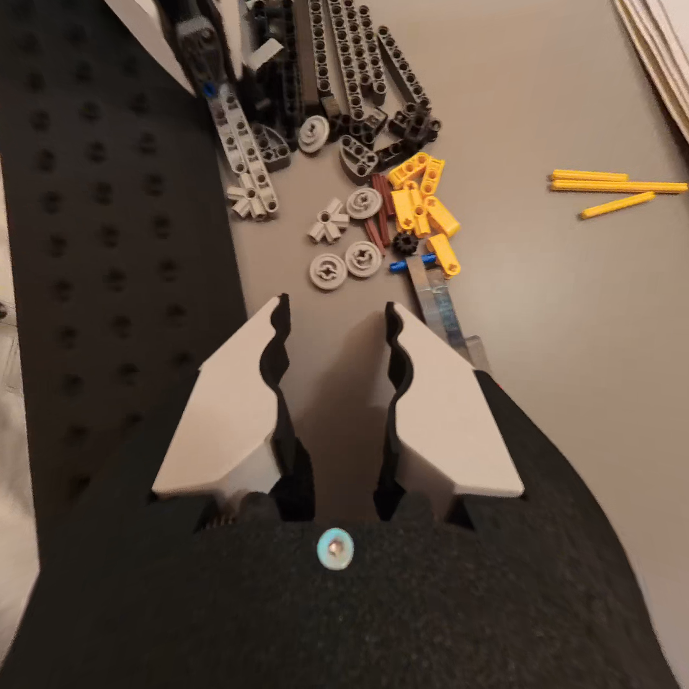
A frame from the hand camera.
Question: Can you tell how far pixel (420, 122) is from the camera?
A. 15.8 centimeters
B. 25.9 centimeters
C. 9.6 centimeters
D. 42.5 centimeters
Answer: A.

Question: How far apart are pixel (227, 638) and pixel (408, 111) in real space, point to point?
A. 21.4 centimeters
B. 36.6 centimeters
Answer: A.

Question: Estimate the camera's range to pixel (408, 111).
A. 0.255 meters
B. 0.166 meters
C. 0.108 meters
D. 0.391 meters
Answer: B.

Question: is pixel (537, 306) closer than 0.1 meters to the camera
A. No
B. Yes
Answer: A.

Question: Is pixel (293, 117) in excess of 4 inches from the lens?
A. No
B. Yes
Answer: B.

